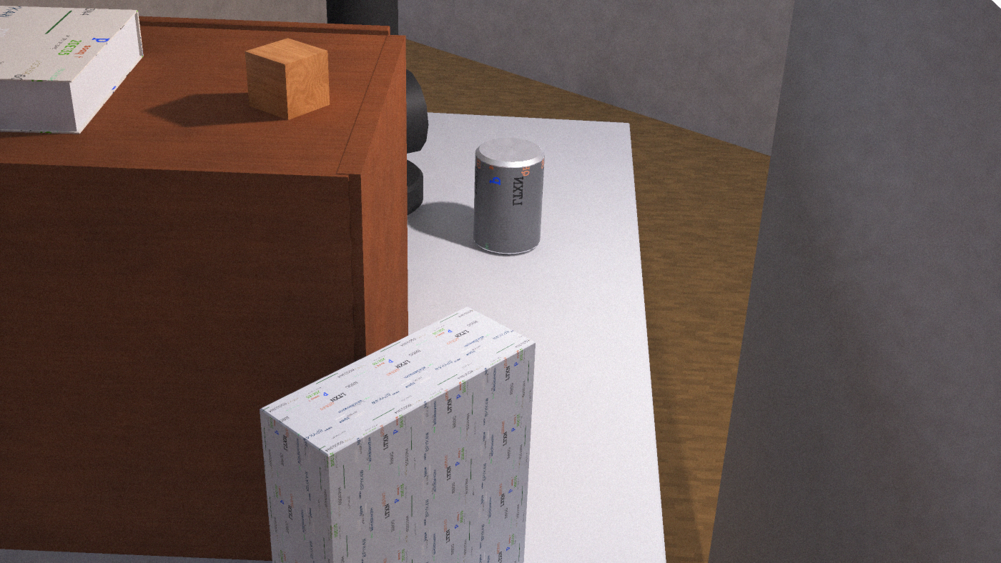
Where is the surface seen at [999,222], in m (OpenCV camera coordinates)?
(0.335, -0.040, 0.796)

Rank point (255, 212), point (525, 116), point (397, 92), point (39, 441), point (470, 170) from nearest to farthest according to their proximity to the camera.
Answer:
1. point (255, 212)
2. point (39, 441)
3. point (397, 92)
4. point (470, 170)
5. point (525, 116)

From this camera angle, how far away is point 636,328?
1.162 m

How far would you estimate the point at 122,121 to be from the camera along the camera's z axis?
77.6 cm

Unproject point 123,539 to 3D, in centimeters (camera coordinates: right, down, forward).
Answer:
(-27.2, 18.6, 85.7)

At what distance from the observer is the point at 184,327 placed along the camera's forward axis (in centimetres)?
76.7

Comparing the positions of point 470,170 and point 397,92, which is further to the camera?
point 470,170

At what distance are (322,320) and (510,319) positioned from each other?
0.428 m

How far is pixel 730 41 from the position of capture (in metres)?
3.792

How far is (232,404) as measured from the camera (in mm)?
795

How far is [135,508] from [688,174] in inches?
118.72

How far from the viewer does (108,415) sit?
803mm

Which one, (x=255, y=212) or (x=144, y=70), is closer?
(x=255, y=212)

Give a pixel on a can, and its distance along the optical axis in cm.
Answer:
(508, 196), 124.7 cm

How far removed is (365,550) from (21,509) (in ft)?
0.996

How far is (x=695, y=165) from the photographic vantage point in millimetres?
3760

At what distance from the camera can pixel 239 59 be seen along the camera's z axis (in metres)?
0.889

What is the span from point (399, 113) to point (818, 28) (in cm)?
67.6
